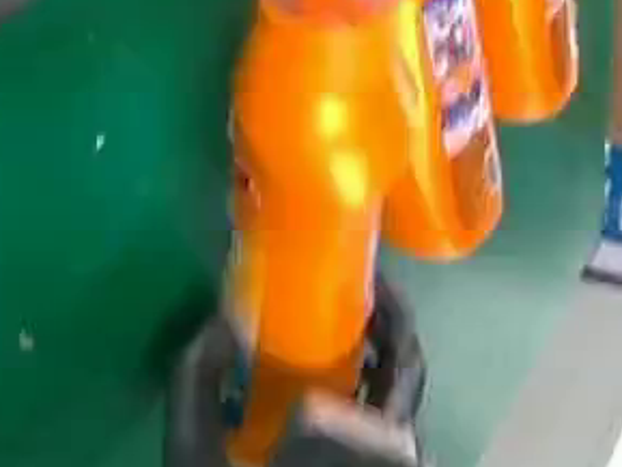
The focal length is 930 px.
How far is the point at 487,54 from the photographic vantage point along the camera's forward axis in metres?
0.65

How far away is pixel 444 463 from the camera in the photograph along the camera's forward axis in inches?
34.05

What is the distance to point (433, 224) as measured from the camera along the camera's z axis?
22.36 inches

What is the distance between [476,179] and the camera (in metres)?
0.58

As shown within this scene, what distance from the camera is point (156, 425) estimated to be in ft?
1.57

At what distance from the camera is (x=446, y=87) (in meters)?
0.52

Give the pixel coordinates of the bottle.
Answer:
[306,207]
